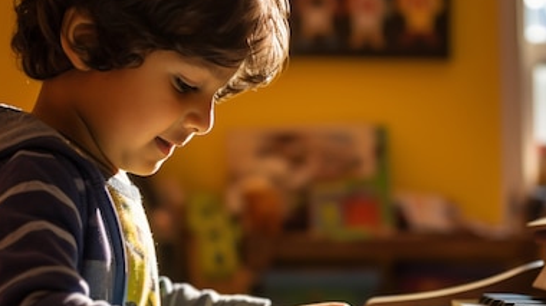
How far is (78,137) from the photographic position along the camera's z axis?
1.16 metres

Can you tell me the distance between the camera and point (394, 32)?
13.6 feet

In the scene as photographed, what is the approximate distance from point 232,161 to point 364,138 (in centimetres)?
58

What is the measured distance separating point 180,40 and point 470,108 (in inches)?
127

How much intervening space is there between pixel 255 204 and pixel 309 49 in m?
0.77

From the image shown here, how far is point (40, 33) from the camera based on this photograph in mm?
1238

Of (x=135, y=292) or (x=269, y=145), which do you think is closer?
(x=135, y=292)

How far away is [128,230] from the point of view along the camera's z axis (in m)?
1.22

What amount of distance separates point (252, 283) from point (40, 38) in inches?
103

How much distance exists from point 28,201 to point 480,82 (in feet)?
11.5

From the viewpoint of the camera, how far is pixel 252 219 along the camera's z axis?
3.82m

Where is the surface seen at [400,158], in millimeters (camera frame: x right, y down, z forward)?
(567, 25, 4170)

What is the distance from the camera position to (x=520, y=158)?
13.8 ft

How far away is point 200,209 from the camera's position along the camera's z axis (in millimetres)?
3867

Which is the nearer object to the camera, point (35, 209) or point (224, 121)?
point (35, 209)

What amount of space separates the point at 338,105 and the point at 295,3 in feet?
1.60

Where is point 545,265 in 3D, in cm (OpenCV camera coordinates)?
(42, 17, 142)

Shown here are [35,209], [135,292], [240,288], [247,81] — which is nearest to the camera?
[35,209]

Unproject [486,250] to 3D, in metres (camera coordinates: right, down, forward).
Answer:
(0.90, 0.41, 3.92)

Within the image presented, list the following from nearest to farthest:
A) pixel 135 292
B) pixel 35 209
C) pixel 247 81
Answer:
pixel 35 209
pixel 135 292
pixel 247 81

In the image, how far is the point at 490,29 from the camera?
166 inches

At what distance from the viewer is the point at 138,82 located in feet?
3.66
